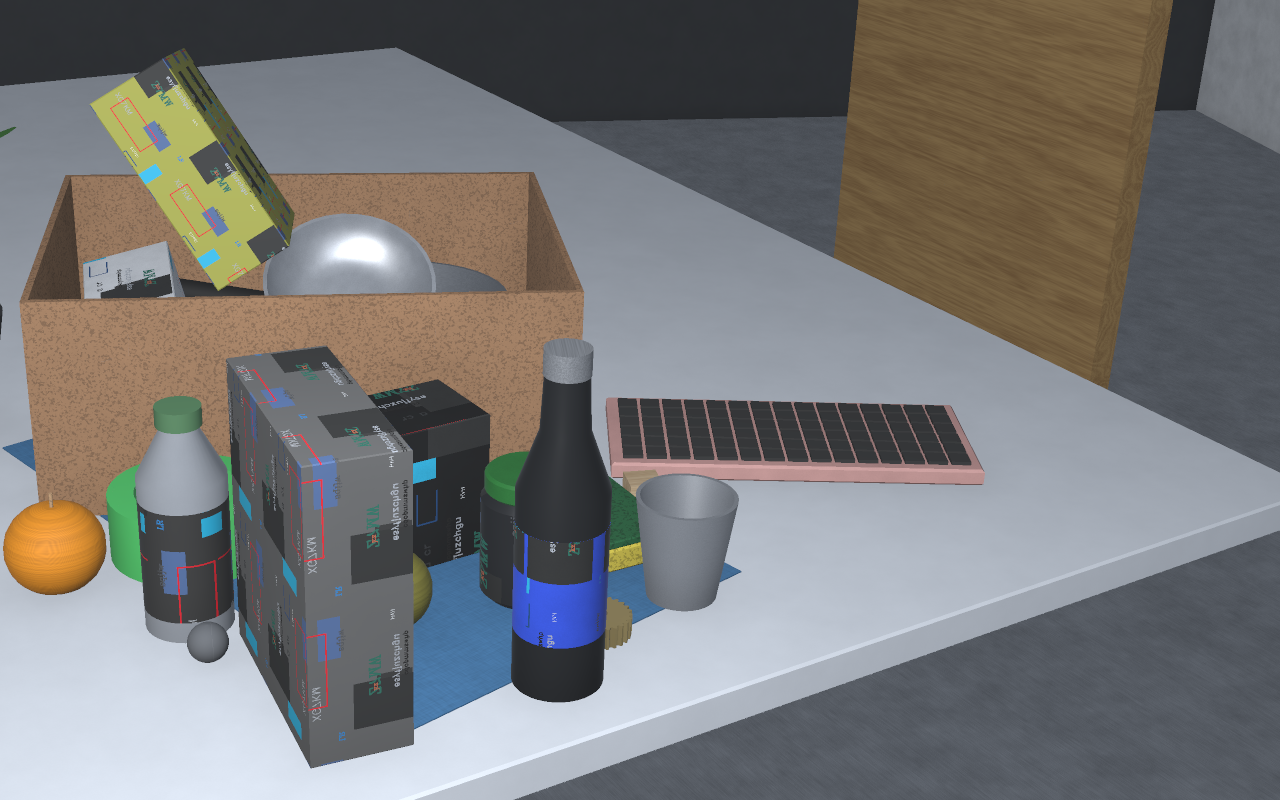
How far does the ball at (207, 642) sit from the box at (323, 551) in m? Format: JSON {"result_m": 0.19}
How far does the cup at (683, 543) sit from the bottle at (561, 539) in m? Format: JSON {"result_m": 0.15}
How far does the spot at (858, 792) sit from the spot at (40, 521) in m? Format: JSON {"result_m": 1.23}
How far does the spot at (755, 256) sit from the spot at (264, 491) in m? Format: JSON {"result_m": 0.96}
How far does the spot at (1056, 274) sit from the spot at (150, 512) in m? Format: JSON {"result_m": 2.40}
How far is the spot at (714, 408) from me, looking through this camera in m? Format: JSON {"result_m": 1.53}
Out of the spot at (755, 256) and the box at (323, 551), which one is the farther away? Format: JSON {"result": "spot at (755, 256)"}
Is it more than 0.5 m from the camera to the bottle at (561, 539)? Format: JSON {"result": true}
